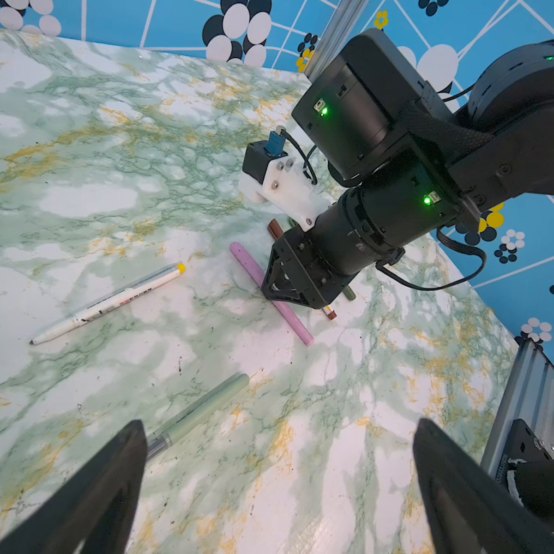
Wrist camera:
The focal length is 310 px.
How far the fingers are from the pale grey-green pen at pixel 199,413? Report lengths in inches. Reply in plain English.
From the fingertips, the distance to the pale grey-green pen at pixel 199,413 comes to 6.8 inches.
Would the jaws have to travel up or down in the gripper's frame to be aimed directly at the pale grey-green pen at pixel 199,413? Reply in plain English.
For pointing at the pale grey-green pen at pixel 199,413, the required vertical shift in the gripper's own frame is down.
